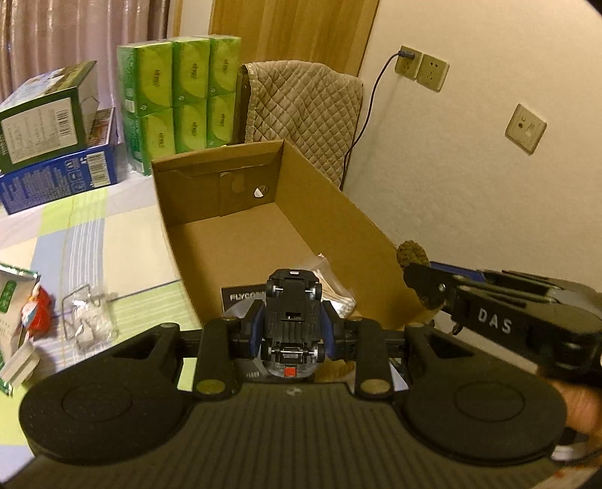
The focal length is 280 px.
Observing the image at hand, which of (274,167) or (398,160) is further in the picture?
(398,160)

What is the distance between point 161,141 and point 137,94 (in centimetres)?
11.8

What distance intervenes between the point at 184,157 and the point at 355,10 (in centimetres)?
71.9

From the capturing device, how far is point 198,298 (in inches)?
13.91

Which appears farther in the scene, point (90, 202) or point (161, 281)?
point (90, 202)

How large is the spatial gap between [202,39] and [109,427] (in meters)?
0.59

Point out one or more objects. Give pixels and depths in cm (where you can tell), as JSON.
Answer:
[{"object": "clear packet", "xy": [331, 289]}, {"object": "cord", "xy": [411, 254]}, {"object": "open cardboard box", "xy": [361, 221], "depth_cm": 33.4}, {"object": "checked tablecloth", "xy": [75, 233], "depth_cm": 37.7}, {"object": "clear plastic bag", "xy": [90, 320]}, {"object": "black toy car", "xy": [293, 312], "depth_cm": 14.8}]

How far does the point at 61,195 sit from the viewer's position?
416mm

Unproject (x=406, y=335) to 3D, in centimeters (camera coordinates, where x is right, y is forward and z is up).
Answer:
(4.0, 9.1, -3.5)

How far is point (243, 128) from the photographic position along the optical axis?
0.69 metres

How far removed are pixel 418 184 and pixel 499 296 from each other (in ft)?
2.38

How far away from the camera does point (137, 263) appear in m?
0.37

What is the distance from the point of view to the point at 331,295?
369mm

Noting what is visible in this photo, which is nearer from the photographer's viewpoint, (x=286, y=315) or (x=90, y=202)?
(x=286, y=315)

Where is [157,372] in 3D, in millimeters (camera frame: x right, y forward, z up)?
(-36, 62, -35)

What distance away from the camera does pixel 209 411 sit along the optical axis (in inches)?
2.01

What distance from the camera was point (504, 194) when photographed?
54.1cm

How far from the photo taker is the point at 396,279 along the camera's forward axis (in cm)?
30.3
